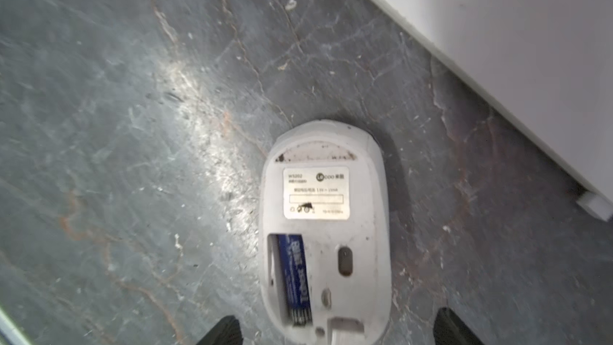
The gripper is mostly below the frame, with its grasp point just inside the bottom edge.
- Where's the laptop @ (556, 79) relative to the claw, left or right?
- Right.
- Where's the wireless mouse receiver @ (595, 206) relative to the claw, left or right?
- Right.
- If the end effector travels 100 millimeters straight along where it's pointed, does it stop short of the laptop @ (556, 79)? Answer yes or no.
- No.
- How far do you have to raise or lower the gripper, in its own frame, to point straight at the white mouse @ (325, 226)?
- 0.036 meters up.
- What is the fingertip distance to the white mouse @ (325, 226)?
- 0.040 meters.
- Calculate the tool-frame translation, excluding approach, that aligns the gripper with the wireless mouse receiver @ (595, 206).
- 0.131 meters right / 0.029 meters up.
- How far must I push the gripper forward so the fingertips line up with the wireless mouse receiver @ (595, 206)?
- 0.046 meters.
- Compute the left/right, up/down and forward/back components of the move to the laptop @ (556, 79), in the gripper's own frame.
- 0.096 meters right / 0.083 meters up / 0.053 meters forward.
